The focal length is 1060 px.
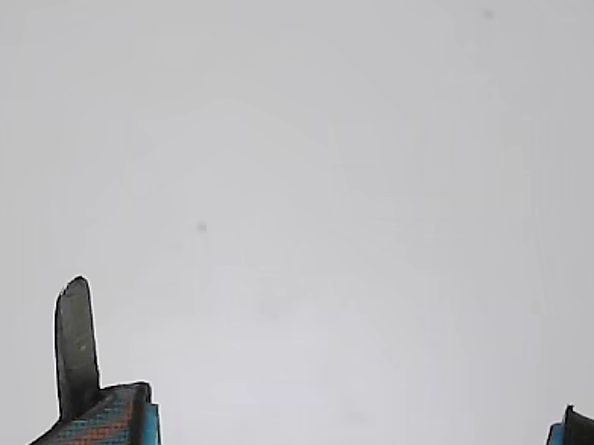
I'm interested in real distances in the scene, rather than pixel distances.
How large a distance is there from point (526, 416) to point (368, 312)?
5.4 centimetres

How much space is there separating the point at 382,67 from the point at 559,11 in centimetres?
6.7

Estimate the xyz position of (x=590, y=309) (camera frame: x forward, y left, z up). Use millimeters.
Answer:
(295, -86, -25)

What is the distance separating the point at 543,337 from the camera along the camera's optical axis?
0.291 meters

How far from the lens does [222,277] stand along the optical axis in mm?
300

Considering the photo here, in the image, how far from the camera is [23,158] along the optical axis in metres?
0.316

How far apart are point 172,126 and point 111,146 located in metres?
0.020

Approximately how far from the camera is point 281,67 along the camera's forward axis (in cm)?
32.9

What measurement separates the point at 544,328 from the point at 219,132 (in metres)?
0.114

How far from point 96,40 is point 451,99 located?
4.58 inches

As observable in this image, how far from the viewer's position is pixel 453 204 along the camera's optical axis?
30.9cm

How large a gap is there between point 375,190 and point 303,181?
0.071 feet

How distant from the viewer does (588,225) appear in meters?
0.305

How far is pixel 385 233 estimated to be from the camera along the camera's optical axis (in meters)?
0.305

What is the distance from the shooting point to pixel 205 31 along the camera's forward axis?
1.101 feet

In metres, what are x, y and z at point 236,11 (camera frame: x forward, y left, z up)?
(0.339, 0.020, 0.069)

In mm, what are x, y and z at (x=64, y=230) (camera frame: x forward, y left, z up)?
(306, 69, -2)

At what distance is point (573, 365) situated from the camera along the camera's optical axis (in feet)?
0.944
